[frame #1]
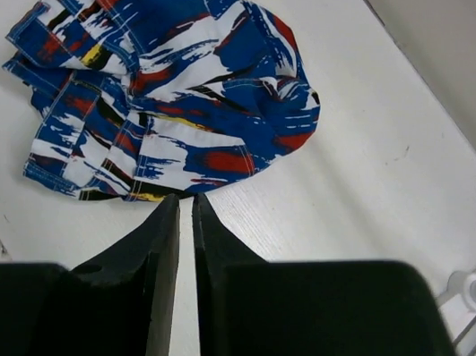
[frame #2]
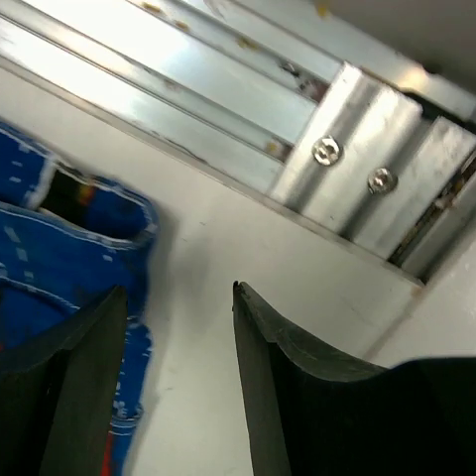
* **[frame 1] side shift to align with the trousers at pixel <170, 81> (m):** 0.029 left
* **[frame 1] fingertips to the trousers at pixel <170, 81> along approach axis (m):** 0.275
